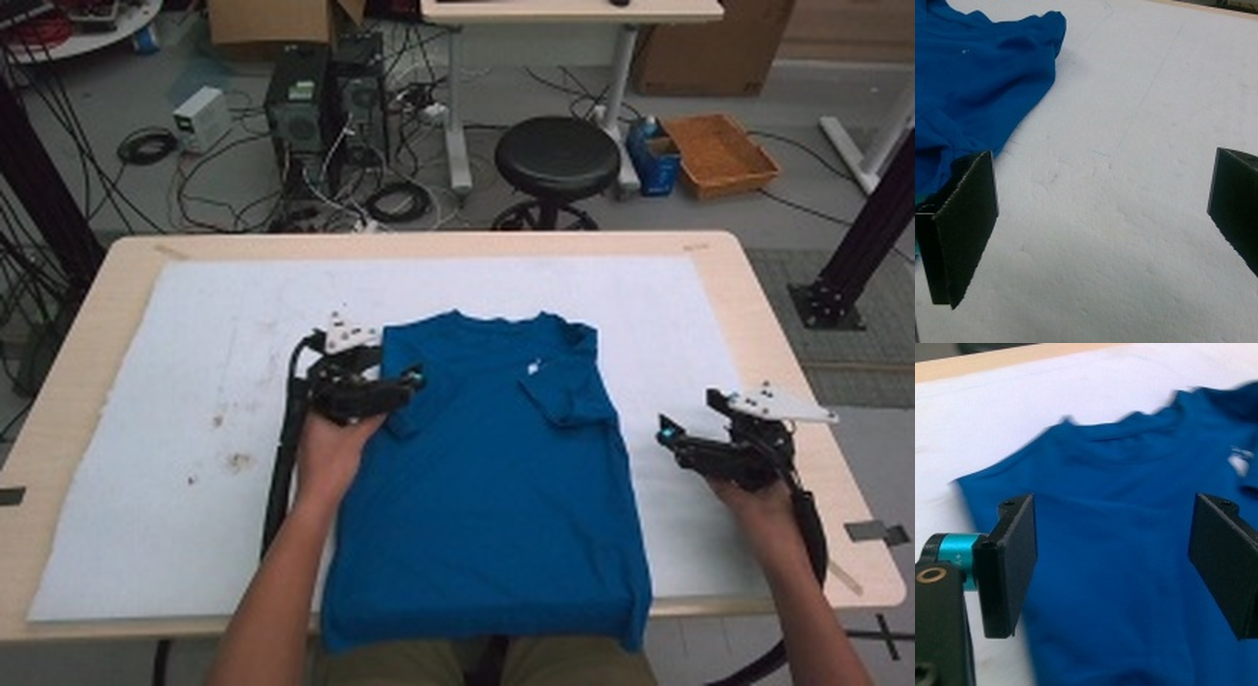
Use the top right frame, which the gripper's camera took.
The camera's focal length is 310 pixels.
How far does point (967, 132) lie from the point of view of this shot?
Roughly 18.0 centimeters.
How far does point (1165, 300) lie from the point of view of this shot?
Roughly 12.3 centimeters.
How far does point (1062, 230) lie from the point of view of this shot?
Roughly 14.3 centimeters.
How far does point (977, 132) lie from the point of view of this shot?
Roughly 18.1 centimeters.
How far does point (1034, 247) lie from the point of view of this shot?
Roughly 13.6 centimeters.
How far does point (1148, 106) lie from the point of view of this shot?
Roughly 21.3 centimeters.
